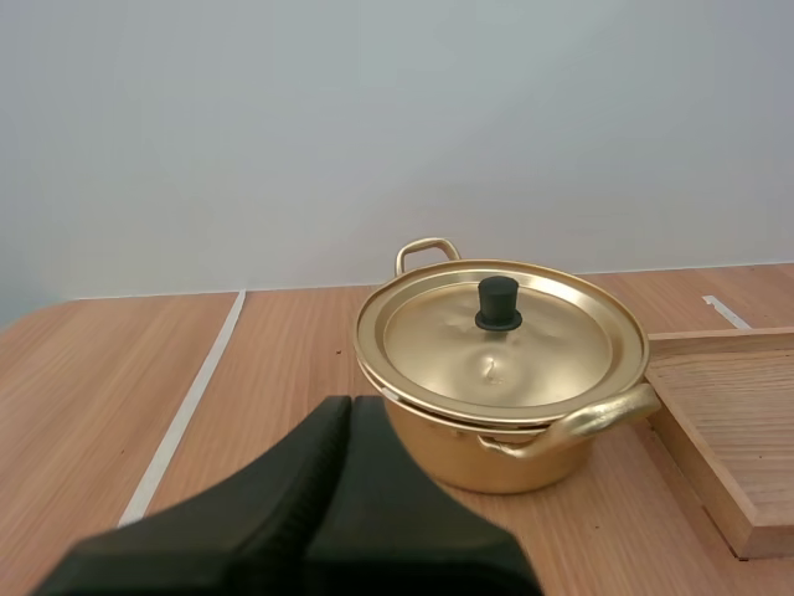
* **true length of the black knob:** 3.2 centimeters.
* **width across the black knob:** 2.0 centimeters.
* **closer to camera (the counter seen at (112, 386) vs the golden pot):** The golden pot.
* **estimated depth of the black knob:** 27.3 centimeters.
